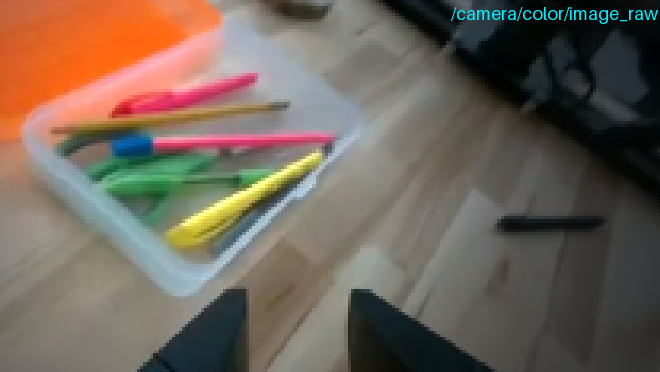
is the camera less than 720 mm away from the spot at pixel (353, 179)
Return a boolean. true
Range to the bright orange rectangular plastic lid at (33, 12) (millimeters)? about 362 mm
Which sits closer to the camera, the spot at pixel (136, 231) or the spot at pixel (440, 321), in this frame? the spot at pixel (136, 231)
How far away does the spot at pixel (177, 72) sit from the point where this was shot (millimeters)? about 389 mm
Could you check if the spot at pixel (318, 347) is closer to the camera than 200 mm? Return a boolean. false
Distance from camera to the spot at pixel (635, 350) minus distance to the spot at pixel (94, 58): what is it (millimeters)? about 79 mm
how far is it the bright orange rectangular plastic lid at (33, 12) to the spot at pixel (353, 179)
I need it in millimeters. about 258 mm
